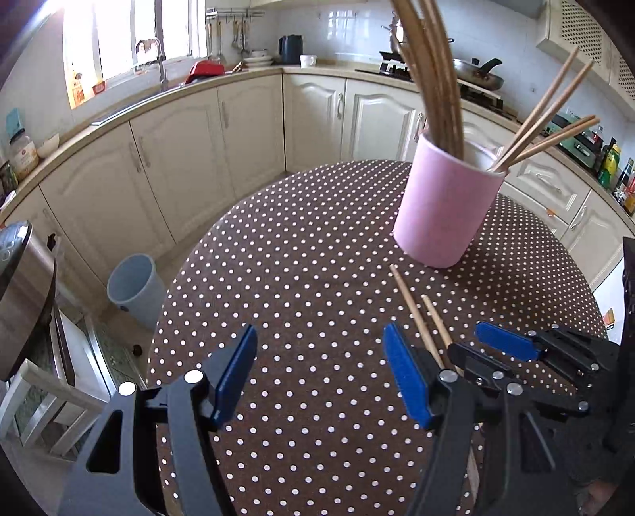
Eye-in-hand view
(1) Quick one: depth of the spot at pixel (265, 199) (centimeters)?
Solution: 31.9 cm
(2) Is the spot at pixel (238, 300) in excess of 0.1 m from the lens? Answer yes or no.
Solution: Yes
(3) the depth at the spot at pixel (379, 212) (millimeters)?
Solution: 309 mm
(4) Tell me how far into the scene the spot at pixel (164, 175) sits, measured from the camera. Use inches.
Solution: 36.7 in
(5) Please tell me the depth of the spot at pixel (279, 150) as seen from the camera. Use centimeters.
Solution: 150.4 cm
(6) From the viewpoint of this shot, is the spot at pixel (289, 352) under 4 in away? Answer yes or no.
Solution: No
